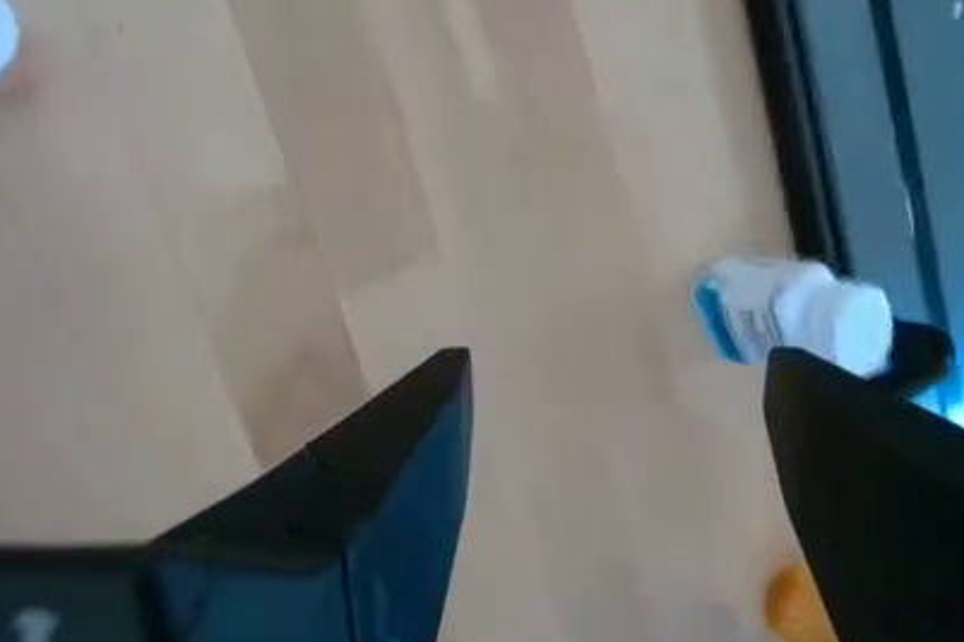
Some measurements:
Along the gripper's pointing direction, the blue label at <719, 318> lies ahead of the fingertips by 25 cm.
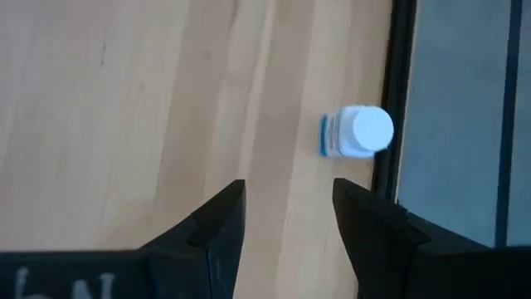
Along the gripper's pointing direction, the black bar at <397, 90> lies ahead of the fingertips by 23 cm.
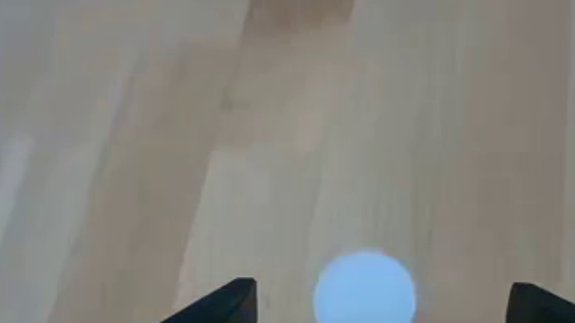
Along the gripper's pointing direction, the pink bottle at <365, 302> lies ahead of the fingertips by 2 cm.
